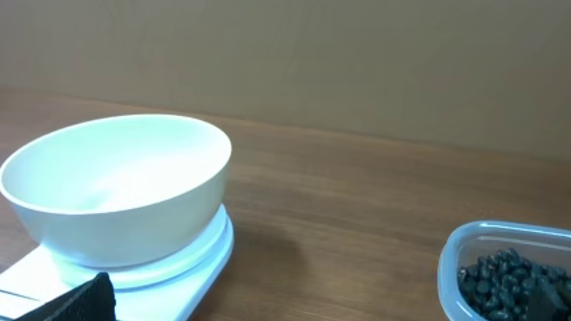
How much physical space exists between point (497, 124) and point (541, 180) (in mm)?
95

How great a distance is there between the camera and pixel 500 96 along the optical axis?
0.545 m

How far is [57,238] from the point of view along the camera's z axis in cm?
30.3

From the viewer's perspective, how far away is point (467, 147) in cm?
59.2

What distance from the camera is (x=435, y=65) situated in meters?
0.558

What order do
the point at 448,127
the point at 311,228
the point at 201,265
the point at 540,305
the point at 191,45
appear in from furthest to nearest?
the point at 191,45, the point at 448,127, the point at 311,228, the point at 201,265, the point at 540,305

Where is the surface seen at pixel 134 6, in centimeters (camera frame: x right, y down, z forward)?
(-22.7, -23.4, 67.4)

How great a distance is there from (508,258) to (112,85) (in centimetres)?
66.6

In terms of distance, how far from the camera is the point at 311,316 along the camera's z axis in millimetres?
339

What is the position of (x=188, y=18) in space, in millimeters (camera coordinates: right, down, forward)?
(-142, -210, 652)

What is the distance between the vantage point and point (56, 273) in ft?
1.164

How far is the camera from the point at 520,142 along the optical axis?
56.3 centimetres

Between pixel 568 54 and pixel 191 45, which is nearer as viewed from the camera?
pixel 568 54

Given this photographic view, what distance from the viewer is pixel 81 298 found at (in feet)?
0.288

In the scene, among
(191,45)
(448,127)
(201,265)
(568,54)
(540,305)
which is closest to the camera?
(540,305)

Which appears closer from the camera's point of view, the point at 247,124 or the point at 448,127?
the point at 448,127

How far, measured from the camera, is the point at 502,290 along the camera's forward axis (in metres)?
0.280

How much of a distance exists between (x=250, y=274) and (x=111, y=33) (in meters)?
0.507

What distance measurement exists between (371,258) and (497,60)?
31.6 centimetres

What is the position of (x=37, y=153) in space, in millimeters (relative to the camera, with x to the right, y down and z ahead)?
(-200, -6, 374)

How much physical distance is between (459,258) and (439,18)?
1.132 feet

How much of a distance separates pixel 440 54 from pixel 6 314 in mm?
515

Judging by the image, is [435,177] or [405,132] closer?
[435,177]
